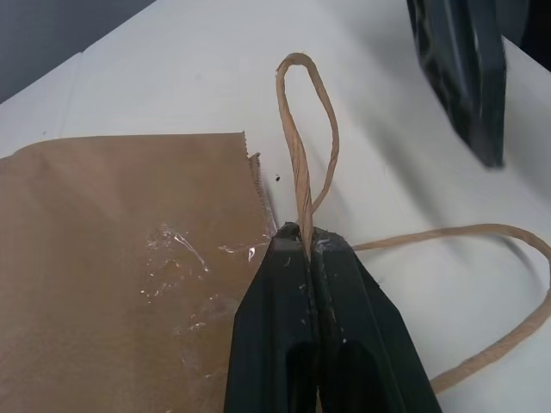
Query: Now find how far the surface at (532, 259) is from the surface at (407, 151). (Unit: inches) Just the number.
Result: 3.0
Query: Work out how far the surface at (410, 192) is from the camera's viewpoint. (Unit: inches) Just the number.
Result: 6.6
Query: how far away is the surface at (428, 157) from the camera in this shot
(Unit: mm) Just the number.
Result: 173
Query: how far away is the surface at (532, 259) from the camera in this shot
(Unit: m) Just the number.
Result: 0.131
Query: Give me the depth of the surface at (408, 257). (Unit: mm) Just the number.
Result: 152
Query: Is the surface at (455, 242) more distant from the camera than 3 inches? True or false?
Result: true
